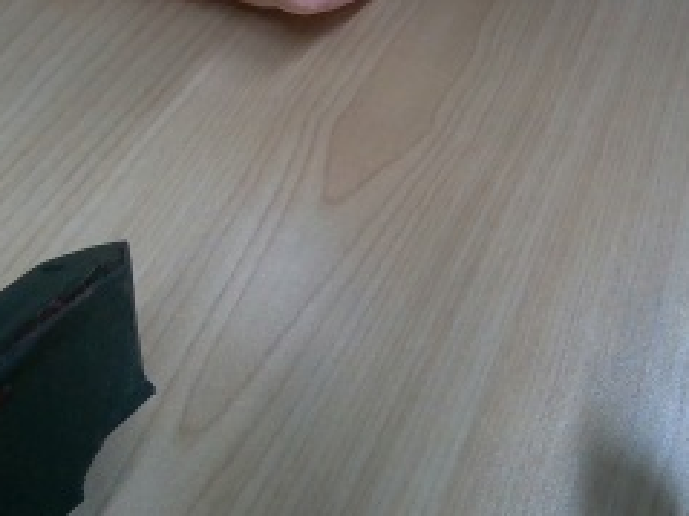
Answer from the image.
Q1. What is the depth value of point (390, 318)? In mm, please. A rough figure will do. Tell me briefly.
A1. Estimated at 127 millimeters.

Q2. Depth of point (10, 105) minus depth of point (566, 194)? In mm, please. A rough figure will do. Answer in a sentence.
A2. Point (10, 105) is 33 millimeters farther back.

Q3. 76 millimeters: is point (76, 44) farther than that from the camera?
A3. Yes

Q4. Tell me: point (612, 399) or point (508, 171), which is nearer the camera? Answer in a sentence.
A4. Point (612, 399) is nearer.

Q5. Find the distance between point (1, 10) and the camera. In mm, please. A rough figure will do. Tell me briefly.
A5. About 199 millimeters.

Q6. Roughly how far is point (566, 194) from point (1, 10) in the actual scene? In mm, please. A rough figure will do. Tell me briefly.
A6. Somewhere around 180 millimeters.

